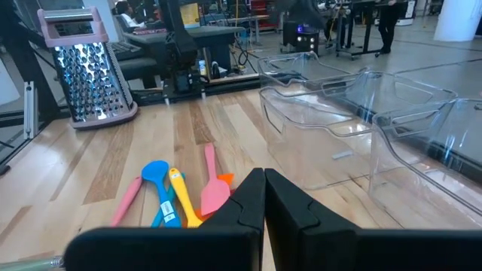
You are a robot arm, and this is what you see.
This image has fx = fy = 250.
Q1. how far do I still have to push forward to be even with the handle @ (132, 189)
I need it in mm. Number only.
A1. 217

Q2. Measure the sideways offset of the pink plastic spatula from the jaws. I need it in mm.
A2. left 46

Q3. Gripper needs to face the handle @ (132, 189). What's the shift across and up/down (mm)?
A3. left 175; down 143

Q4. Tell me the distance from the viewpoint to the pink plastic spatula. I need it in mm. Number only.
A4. 310

